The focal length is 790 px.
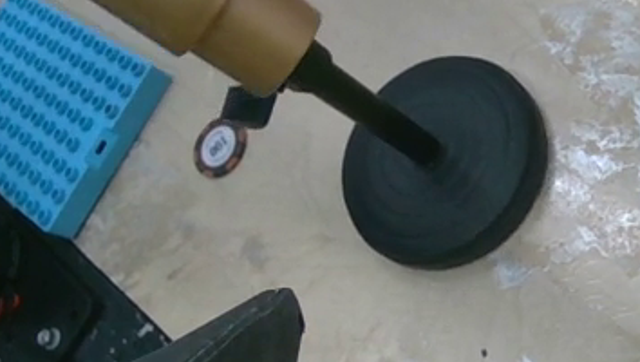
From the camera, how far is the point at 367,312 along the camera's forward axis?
416 millimetres

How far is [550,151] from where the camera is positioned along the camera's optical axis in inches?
15.02

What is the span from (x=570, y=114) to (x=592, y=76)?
0.023m

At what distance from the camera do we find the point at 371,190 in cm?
41.9

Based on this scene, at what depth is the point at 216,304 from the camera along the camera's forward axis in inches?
18.89

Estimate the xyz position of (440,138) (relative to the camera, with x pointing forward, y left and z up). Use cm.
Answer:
(40.3, -6.2, 2.2)

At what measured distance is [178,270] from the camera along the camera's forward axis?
0.507 metres

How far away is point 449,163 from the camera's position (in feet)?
1.298

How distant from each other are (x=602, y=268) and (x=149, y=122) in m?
0.335

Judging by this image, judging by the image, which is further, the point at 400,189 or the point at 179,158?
the point at 179,158

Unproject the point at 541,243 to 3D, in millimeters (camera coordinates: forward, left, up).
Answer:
(370, -107, -30)

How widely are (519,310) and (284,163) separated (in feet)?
0.589

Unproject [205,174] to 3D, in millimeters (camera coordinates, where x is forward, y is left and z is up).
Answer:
(518, 67, 3)

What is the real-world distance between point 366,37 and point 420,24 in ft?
0.122

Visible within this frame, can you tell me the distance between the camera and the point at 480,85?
0.400m

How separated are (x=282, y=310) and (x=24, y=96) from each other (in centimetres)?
52.1

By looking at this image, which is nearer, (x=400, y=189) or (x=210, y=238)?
(x=400, y=189)

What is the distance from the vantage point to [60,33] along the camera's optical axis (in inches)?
24.37

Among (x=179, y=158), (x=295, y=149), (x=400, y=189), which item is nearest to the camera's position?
(x=400, y=189)

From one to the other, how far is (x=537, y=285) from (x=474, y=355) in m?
0.046

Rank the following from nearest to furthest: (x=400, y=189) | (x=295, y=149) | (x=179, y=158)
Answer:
(x=400, y=189) < (x=295, y=149) < (x=179, y=158)

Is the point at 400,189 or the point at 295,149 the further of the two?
the point at 295,149

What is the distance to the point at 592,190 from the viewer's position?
36.2 centimetres
